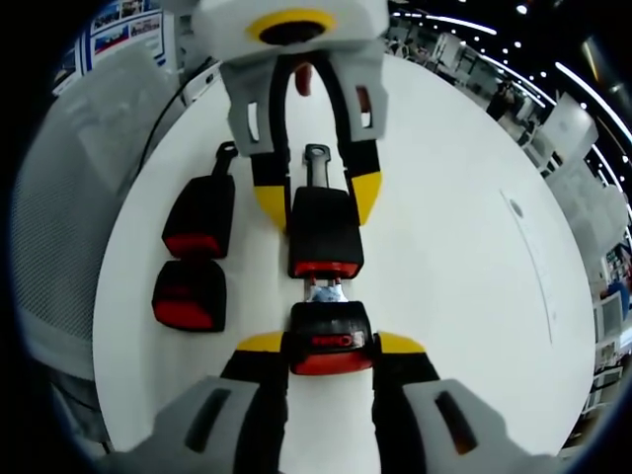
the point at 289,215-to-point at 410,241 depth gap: 4cm.
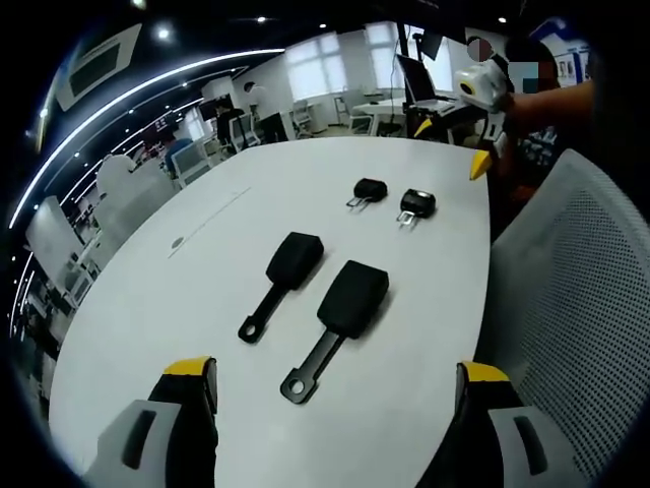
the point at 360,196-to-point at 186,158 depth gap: 128cm.
